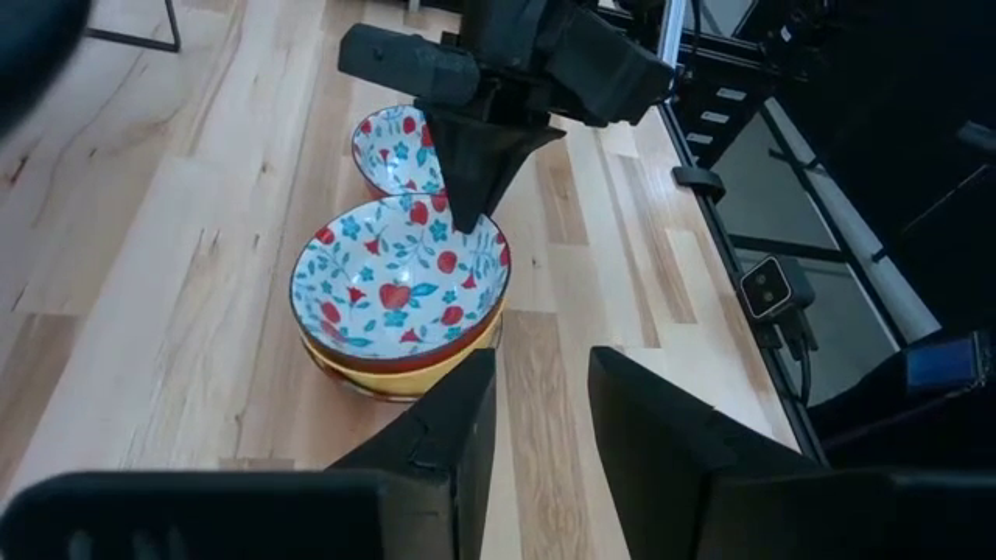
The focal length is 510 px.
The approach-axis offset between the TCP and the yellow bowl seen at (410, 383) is 11.8 centimeters.
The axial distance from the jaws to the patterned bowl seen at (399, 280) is 20.5 centimeters.
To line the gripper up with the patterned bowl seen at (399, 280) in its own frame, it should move 7.6 centimeters to the left and 5.1 centimeters down.
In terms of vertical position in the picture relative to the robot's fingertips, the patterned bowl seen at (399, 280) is further up.
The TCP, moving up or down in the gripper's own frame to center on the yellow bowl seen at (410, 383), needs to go 7.3 centimeters down.
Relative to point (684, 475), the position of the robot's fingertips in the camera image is higher.
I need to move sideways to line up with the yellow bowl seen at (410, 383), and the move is 5.5 centimeters to the left.
